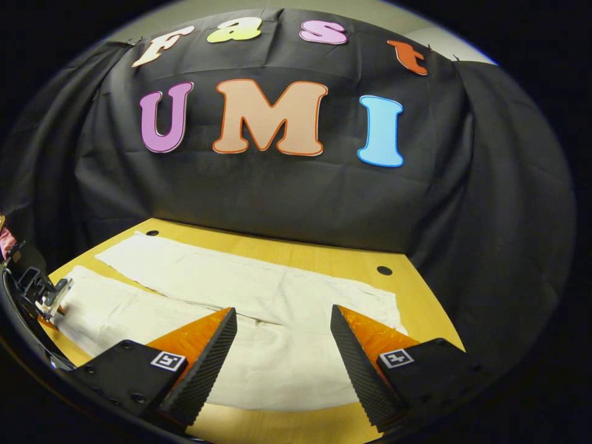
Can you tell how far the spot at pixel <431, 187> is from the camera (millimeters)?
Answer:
555 mm.
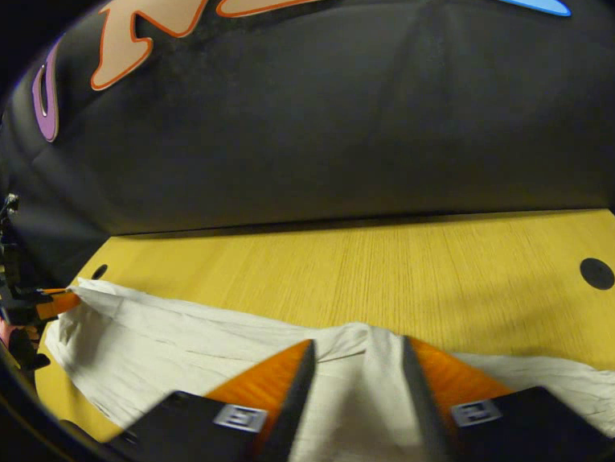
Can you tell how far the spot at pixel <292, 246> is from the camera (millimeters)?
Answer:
330 mm.
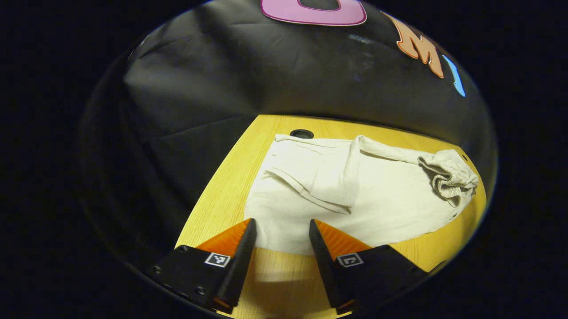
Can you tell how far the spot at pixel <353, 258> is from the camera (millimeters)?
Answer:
51 mm.
